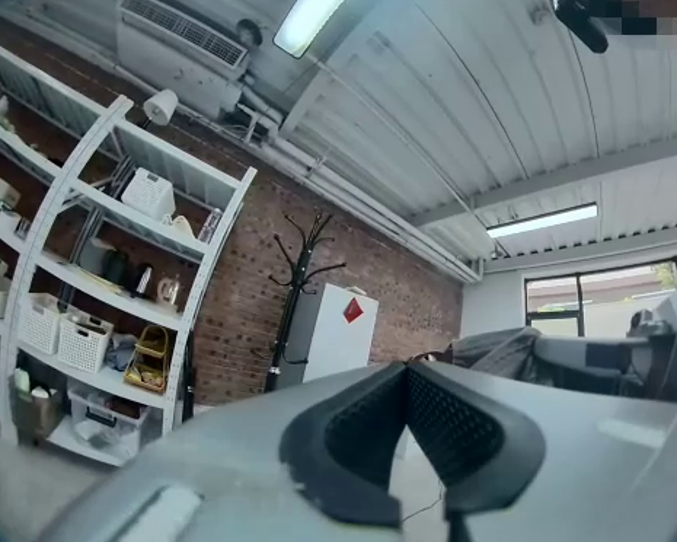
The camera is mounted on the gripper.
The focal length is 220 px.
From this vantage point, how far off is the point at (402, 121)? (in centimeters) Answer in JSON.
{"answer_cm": 150.1}
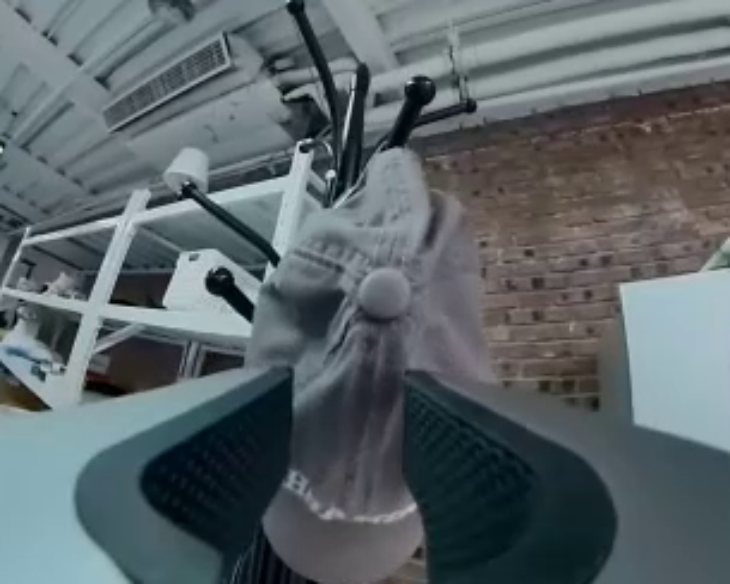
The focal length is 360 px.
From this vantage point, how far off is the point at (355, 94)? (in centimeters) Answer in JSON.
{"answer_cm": 42.7}
